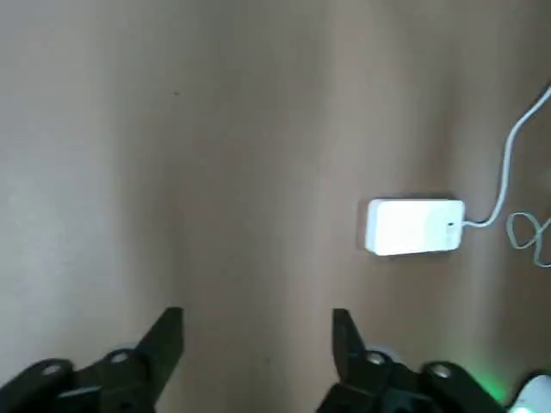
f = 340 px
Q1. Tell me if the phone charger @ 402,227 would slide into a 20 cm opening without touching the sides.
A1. Yes

